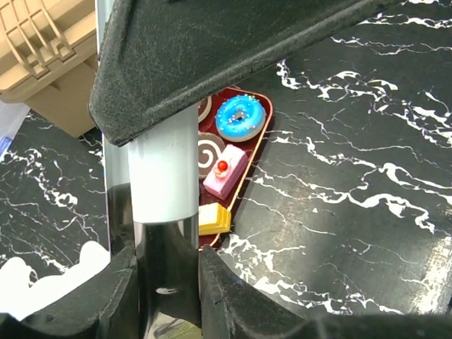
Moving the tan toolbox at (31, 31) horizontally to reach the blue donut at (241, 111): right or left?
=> Right.
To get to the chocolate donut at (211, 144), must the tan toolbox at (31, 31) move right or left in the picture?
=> Right.
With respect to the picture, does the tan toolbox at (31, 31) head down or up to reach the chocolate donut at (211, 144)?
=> Down.
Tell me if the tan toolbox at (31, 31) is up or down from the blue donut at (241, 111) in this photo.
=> Up.
